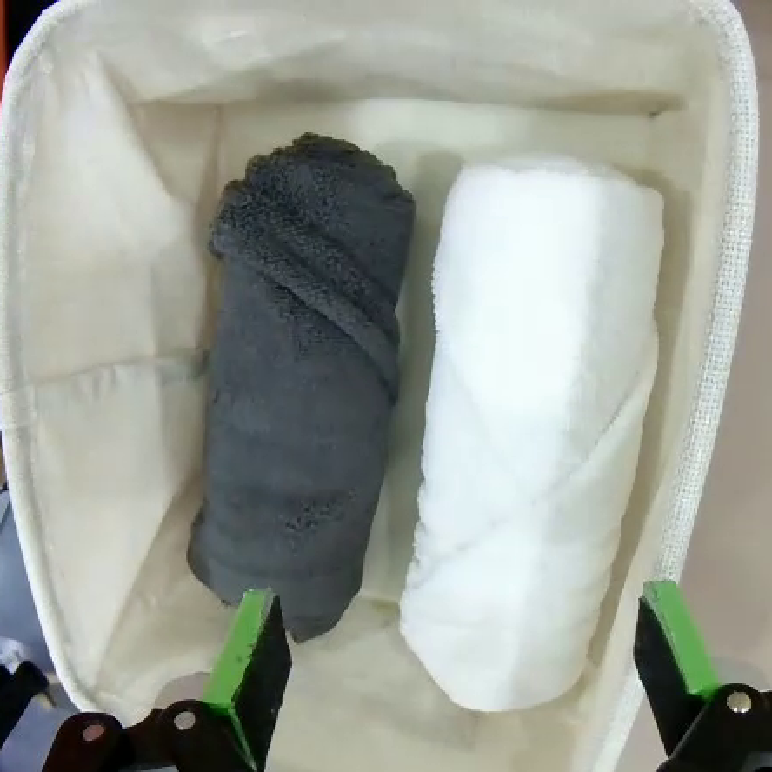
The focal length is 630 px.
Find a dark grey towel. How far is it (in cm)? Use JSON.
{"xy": [312, 233], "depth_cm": 20.6}
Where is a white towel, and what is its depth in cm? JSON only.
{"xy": [552, 242], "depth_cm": 17.7}
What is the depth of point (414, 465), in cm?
29.8
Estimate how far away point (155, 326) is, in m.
0.238
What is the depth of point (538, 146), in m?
0.246
